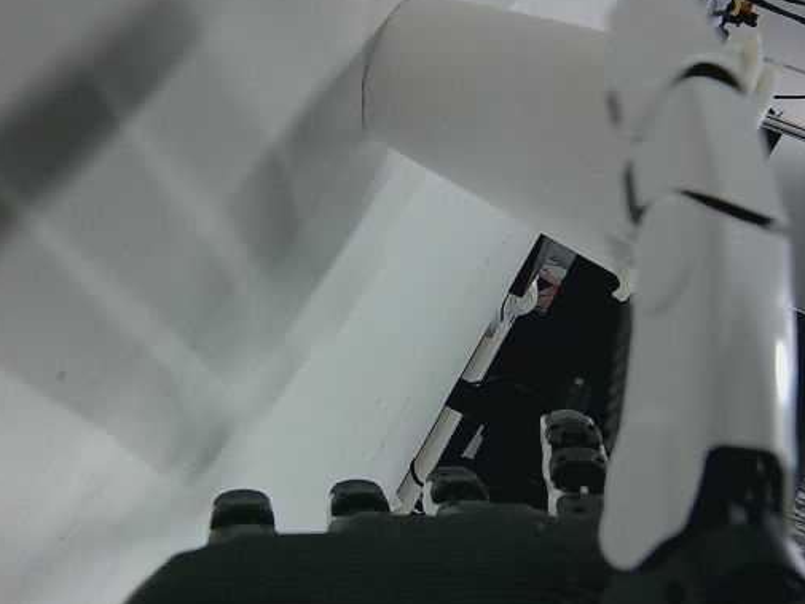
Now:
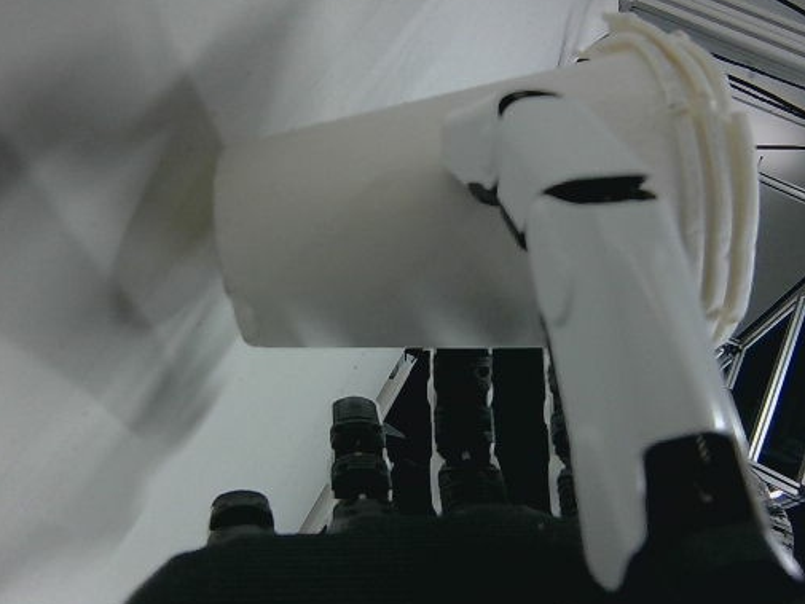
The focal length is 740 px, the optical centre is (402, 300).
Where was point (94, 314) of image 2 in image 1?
[355, 119]
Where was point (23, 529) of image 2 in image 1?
[296, 287]
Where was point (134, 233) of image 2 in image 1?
[384, 58]
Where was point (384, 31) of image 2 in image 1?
out of view
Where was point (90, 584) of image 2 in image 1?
[316, 371]
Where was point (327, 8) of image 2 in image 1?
out of view
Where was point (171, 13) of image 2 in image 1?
out of view
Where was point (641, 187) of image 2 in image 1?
on the gripper
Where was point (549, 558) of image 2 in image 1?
on the gripper
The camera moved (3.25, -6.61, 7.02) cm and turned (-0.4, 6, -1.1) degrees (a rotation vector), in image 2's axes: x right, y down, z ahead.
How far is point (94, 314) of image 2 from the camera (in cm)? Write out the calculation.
In image 1: (355, 119)
Lens distortion: small
Corrected for the turn = (355, 119) rotated by (0.4, -6, 1.1) degrees = (280, 110)
Parallax in y = 110 - 314 = -204 px
Pixels from centre = 110 - 300 = -190 px
Depth = (focal length * move down - pixels from centre * move ahead) / parallax = (740 * (-6.61) - (-190) * 7.02) / (-204) = (-4891.4 - (-1333.8)) / (-204) = -3557.6 / (-204) = 17.4 cm
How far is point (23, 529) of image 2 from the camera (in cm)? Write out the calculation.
In image 1: (296, 287)
Lens distortion: small
Corrected for the turn = (296, 287) rotated by (0.4, -6, 1.1) degrees = (216, 279)
Parallax in y = 279 - 529 = -250 px
Pixels from centre = 279 - 300 = -21 px
Depth = (focal length * move down - pixels from centre * move ahead) / parallax = (740 * (-6.61) - (-21) * 7.02) / (-250) = (-4891.4 - (-147.42)) / (-250) = -4743.98 / (-250) = 19.0 cm
